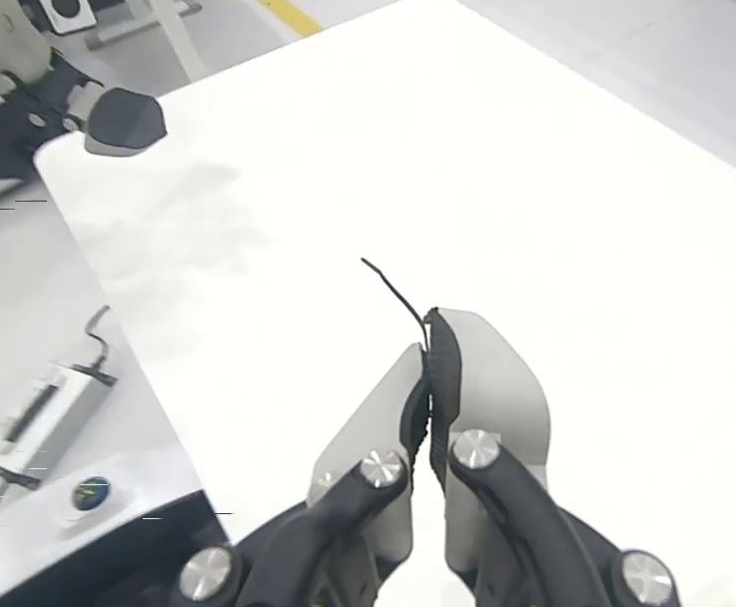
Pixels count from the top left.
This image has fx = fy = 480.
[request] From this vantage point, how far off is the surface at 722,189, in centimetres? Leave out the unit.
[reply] 41.5
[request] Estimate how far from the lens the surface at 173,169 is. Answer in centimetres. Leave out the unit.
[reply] 54.7
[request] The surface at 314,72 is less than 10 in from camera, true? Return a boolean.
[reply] False
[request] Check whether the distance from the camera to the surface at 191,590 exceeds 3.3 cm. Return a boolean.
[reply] True
